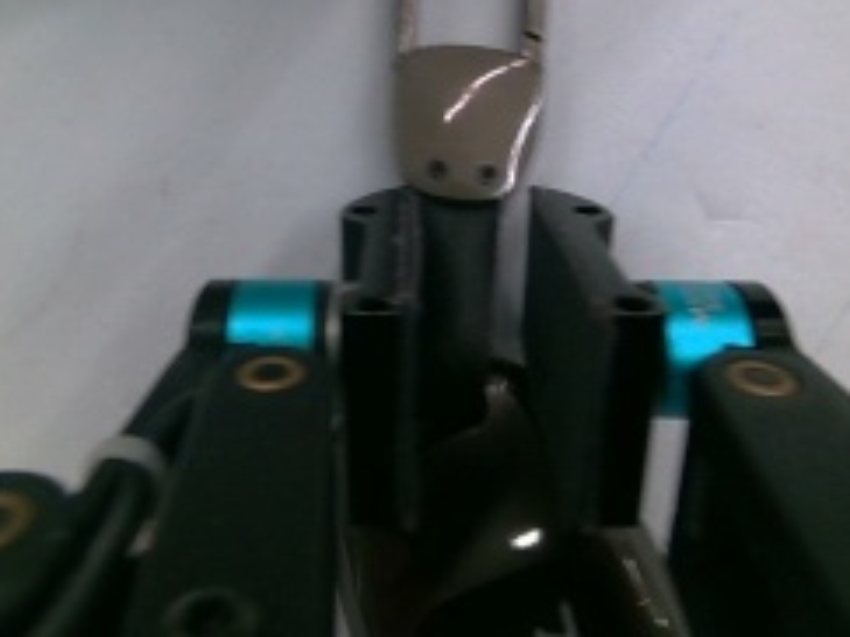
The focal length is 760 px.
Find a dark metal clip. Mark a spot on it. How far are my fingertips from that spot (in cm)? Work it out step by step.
Where the fingertips would meet: at (464, 260), depth ~ 11.2 cm
Dark metal clip: at (466, 96), depth ~ 9.2 cm
Forward = object depth - fingertip depth = 9.2 - 11.2 = -2.0 cm
Right of the fingertips ~ -0.2 cm
Down from the fingertips ~ -2.1 cm
Distance = sqrt(forward**2 + right**2 + down**2) = sqrt((-2.0)**2 + (-0.2)**2 + (-2.1)**2) = 2.9 cm
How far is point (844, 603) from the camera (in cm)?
4.6
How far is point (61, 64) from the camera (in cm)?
11.4
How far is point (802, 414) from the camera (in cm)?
6.3
